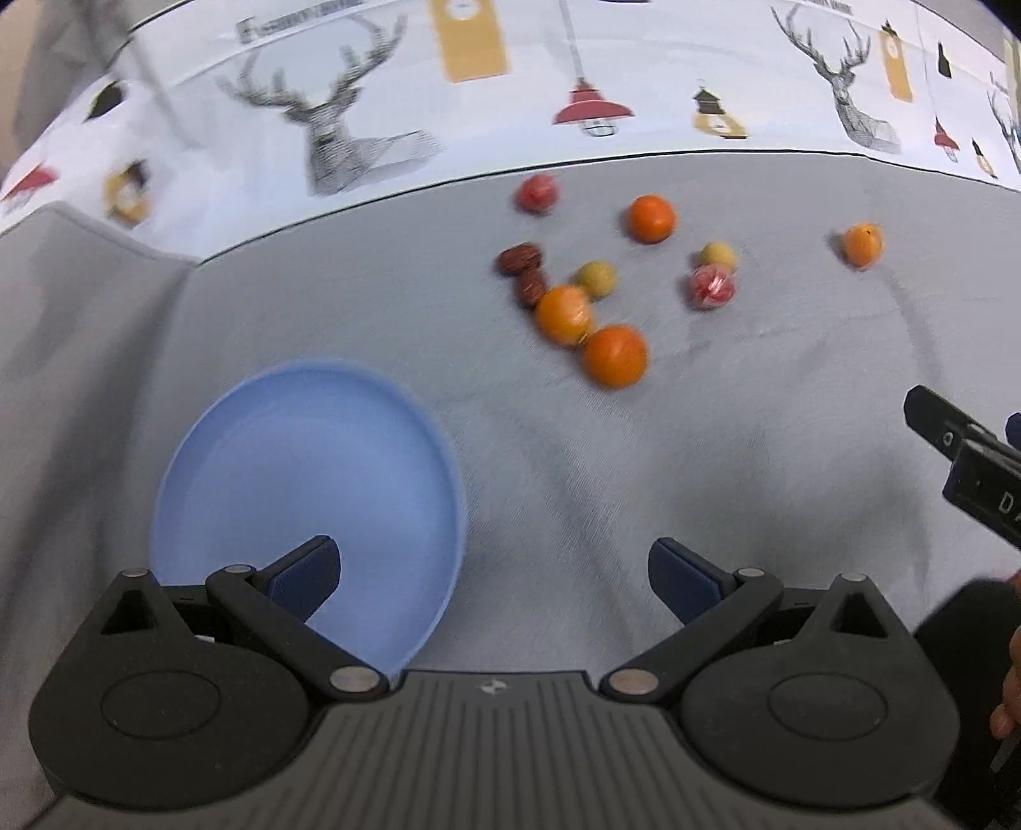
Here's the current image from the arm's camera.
Operator: To put the orange at column 614, row 358 where the blue plate at column 310, row 451 is, should it go right or left in the photo?
Robot: left
Operator: Based on the image, is the orange at column 614, row 358 less than 0.062 meters across?
Robot: yes
